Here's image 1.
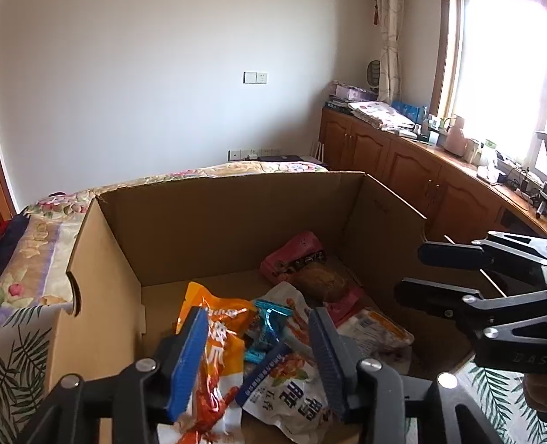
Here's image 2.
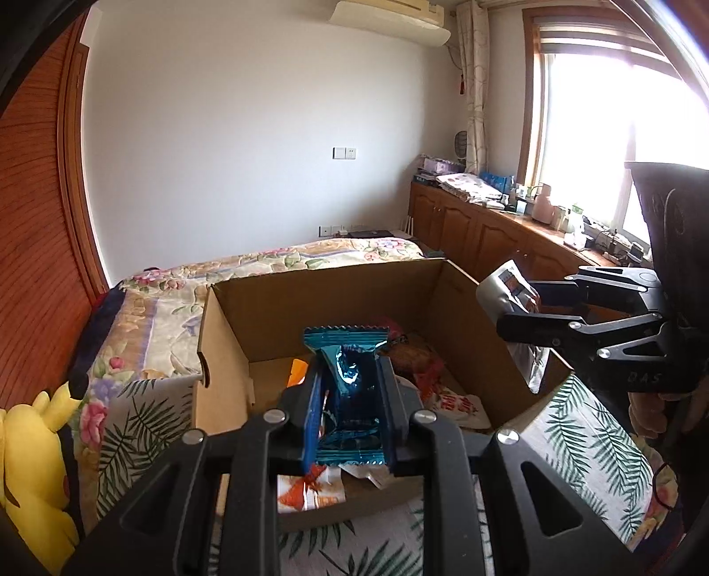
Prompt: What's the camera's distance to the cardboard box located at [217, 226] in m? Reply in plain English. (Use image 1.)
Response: Looks like 0.274 m.

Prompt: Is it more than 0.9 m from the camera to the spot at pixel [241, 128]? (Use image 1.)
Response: Yes.

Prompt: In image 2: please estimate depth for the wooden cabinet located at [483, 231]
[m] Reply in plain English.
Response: Close to 1.476 m.

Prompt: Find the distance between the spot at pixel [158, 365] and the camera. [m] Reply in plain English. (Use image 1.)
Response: Roughly 0.071 m from the viewpoint.

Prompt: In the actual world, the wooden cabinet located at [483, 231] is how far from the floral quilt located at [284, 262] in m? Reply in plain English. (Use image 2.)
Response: Approximately 1.157 m.

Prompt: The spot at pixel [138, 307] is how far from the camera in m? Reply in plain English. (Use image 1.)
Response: About 0.240 m from the camera.

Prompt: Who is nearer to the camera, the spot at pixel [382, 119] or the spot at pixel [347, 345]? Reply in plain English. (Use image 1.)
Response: The nearer one is the spot at pixel [347, 345].

